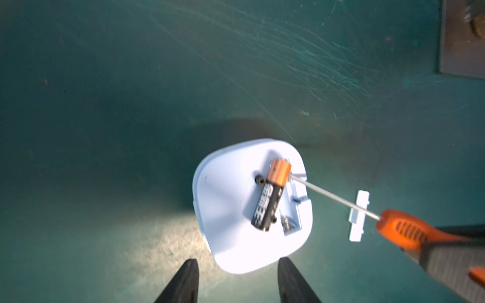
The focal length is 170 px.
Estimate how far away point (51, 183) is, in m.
0.125
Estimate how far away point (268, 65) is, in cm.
16.2
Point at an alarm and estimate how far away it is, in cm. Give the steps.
Position in the image: (225, 199)
Endpoints: (236, 143), (271, 263)
Apparent size = sqrt((271 - 236)^2 + (263 - 143)^2) = 125 px
Real size ≈ 9.2 cm
Distance from the camera = focal length * real size / apparent size = 170 * 9.2 / 125 = 12.5 cm
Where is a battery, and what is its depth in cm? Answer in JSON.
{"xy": [270, 196], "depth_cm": 11.9}
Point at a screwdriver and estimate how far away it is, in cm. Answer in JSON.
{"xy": [404, 230], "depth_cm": 9.8}
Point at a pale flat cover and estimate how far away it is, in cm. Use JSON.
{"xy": [358, 218], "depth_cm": 20.3}
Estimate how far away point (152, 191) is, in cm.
14.3
